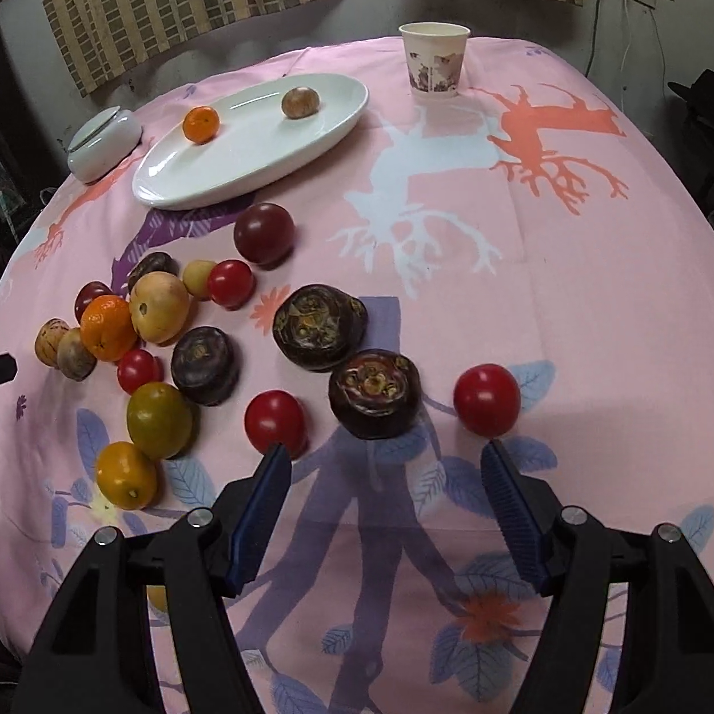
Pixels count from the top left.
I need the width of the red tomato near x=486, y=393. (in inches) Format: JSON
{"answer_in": 1.1}

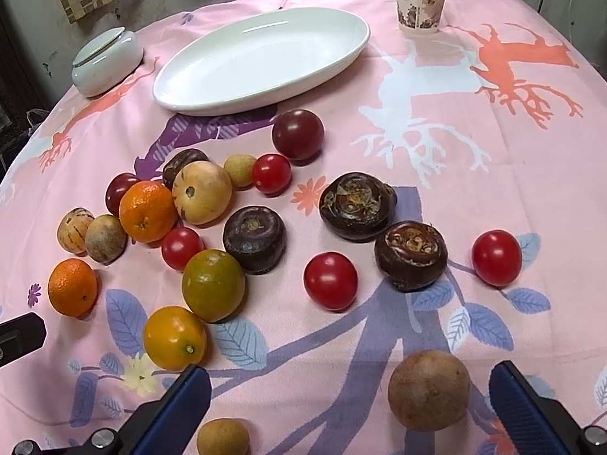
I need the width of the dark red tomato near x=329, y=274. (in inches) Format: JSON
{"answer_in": 1.2}

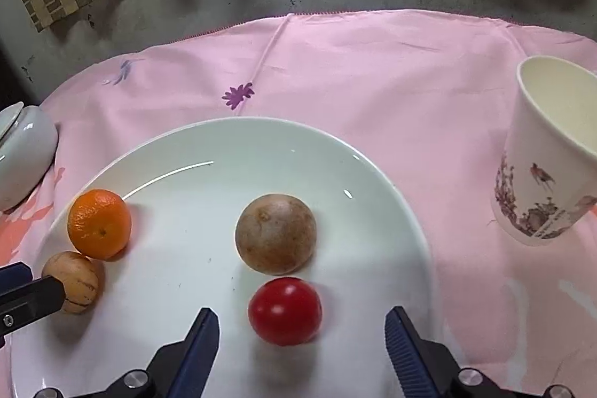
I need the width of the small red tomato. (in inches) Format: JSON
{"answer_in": 1.3}

